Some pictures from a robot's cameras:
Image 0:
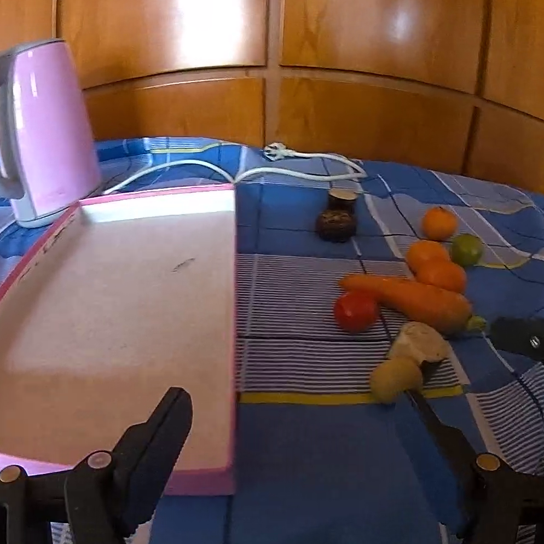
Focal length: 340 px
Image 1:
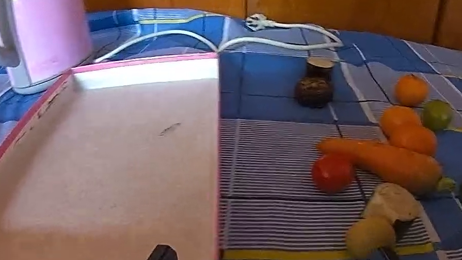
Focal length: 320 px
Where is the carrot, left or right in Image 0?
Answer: right
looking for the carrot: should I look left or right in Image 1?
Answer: right
